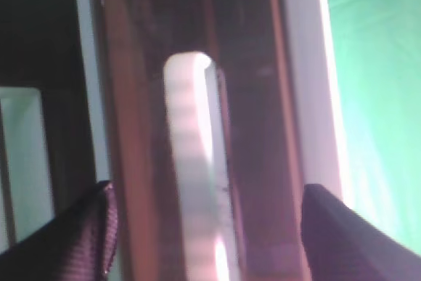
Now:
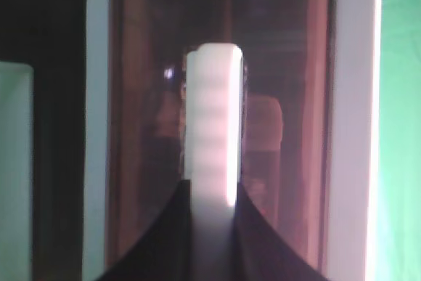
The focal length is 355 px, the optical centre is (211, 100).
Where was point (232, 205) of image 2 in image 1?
moved
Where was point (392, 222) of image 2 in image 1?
[394, 200]
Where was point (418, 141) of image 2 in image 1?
[407, 120]
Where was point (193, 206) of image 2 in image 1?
moved
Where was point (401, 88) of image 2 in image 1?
[384, 73]
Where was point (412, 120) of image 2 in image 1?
[399, 101]
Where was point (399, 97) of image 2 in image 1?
[383, 81]
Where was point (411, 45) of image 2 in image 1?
[387, 32]
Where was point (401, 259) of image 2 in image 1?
[408, 234]
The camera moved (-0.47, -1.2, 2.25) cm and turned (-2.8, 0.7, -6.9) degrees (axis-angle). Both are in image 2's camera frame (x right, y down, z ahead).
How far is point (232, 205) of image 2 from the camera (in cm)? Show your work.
Match in image 1: it moved, so can't triangulate
Depth ≈ 9.7 cm
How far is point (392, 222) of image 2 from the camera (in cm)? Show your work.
Match in image 1: (394, 200)
Lens distortion: small
With the camera's turn undone = (394, 200) rotated by (2.8, -0.7, 6.9) degrees = (374, 201)
Shift in y = 201 − 222 = -21 px
Pixels from centre = 201 − 100 = 101 px
Depth = (focal length × move down − pixels from centre × move ahead) / shift = (355 × (-1.2) − 101 × 2.25) / (-21) = (-426 − 227.25) / (-21) = -653.25 / (-21) = 31.1 cm
